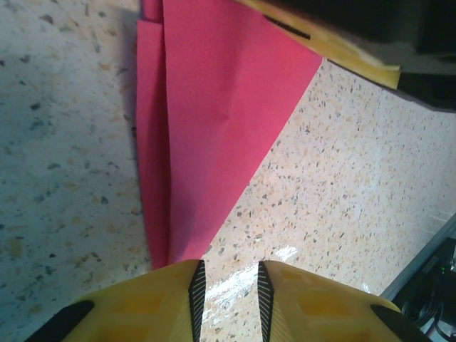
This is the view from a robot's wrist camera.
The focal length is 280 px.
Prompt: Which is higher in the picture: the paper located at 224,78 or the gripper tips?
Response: the paper located at 224,78

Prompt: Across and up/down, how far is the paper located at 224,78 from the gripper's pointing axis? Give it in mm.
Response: 3 left, then 57 up

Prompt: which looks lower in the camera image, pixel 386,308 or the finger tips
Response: pixel 386,308

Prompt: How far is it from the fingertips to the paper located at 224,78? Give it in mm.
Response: 68

